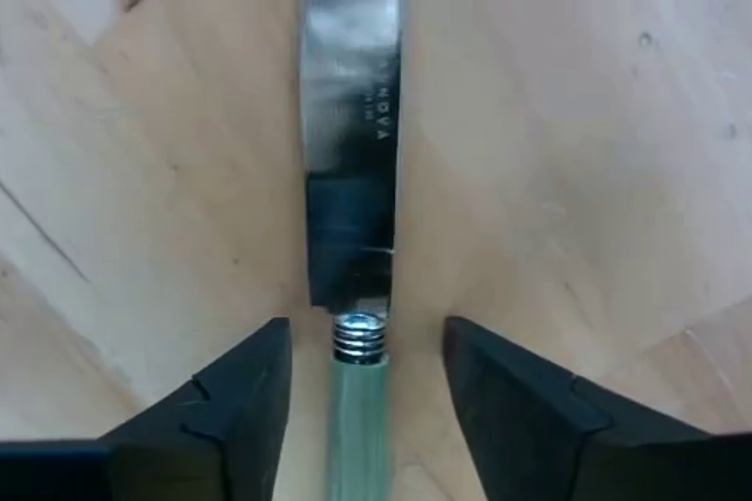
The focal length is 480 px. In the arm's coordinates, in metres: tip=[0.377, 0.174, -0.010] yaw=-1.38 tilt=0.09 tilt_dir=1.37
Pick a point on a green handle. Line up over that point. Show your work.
Green handle: pixel (359, 442)
Going straight down, the gripper lands at: (379, 343)
Error right in the image ≈ -0.004 m
Error up in the image ≈ -0.019 m
Image right, in the arm's axes = (cos(yaw), sin(yaw)) = (cos(-1.38), sin(-1.38)) = (0.190, -0.982)
Image up, in the arm's axes = (-sin(yaw), cos(yaw)) = (0.982, 0.190)
Move = error right * image right + error up * image up = -0.004 * (0.190, -0.982) + (-0.019) * (0.982, 0.190) = (-0.019, 0.000) m
Goal = tip + move = (0.377, 0.174) + (-0.019, 0.000) = (0.358, 0.174) m
Length of the move = sqrt((-0.019)^2 + 0.000^2) = 0.019 m
Lined up already (within 0.02 m)? 0.019 < 0.02, so yes
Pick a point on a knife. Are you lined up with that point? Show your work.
Knife: pixel (351, 193)
Going straight down, the gripper lands at: (379, 343)
Error right in the image ≈ -0.006 m
Error up in the image ≈ 0.036 m
Image right, in the arm's axes = (cos(yaw), sin(yaw)) = (cos(-1.38), sin(-1.38)) = (0.190, -0.982)
Image up, in the arm's axes = (-sin(yaw), cos(yaw)) = (0.982, 0.190)
Move = error right * image right + error up * image up = -0.006 * (0.190, -0.982) + 0.036 * (0.982, 0.190) = (0.034, 0.013) m
Goal = tip + move = (0.377, 0.174) + (0.034, 0.013) = (0.411, 0.187) m
Length of the move = sqrt(0.034^2 + 0.013^2) = 0.036 m
Lined up (within 0.02 m)? 0.036 >= 0.02, so no
